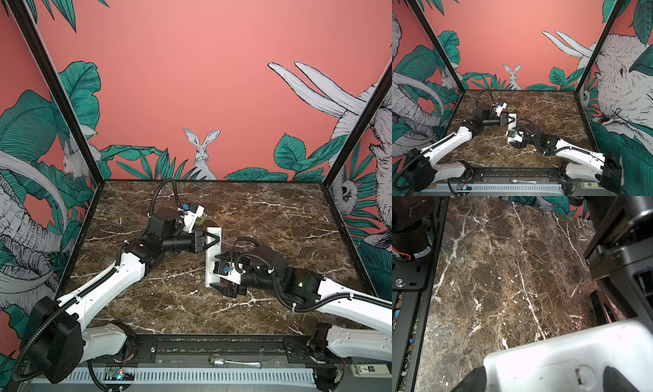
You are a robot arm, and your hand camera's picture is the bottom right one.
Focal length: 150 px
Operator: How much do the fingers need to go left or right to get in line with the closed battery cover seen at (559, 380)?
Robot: It comes to 1.2 centimetres right.
